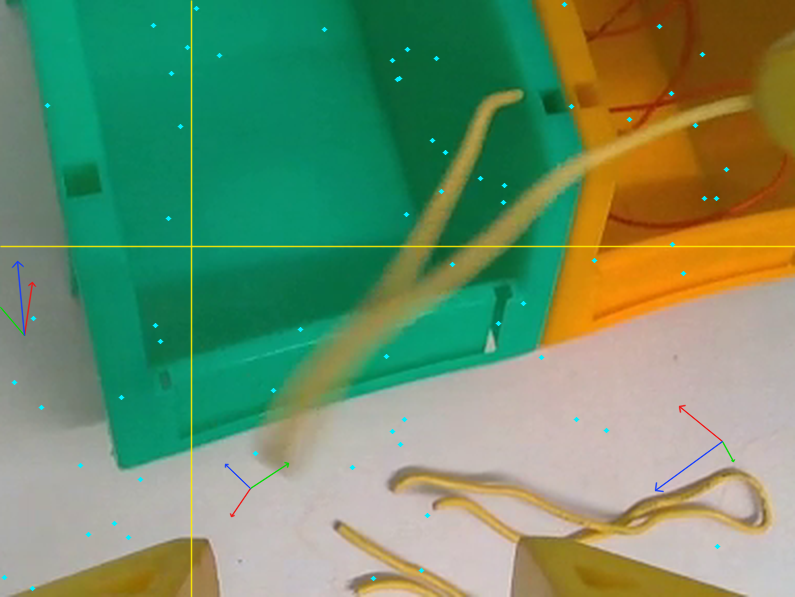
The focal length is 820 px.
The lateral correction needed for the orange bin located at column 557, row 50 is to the right.
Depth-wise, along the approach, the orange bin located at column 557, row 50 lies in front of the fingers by 5 inches.
